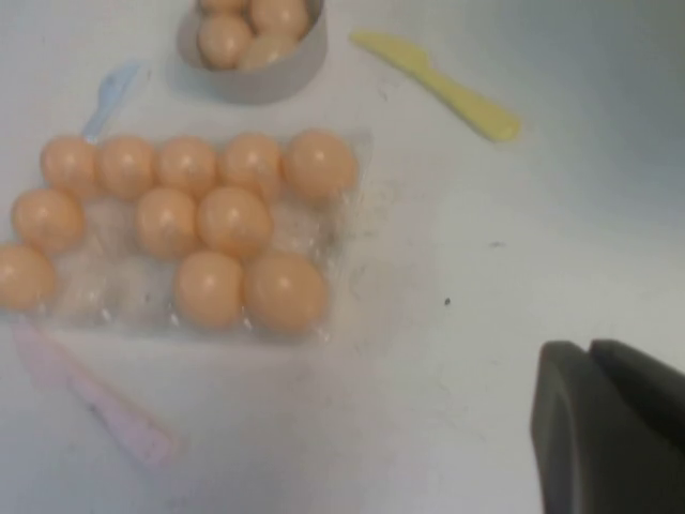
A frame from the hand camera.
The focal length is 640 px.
How far from the camera would you say the point at (339, 435) is?
Looks like 34.8cm.
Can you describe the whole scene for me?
A pale surface holds a clear tray of round, orange-brown egg-like objects, with more of them in a round container at the top. Pastel plastic utensils in blue, yellow and pink lie around the tray. Part of a dark gripper shows in the lower right corner.
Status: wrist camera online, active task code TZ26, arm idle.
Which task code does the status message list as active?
The active task code is TZ26.
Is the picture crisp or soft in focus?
Soft and slightly blurry
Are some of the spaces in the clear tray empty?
Yes, some are empty.
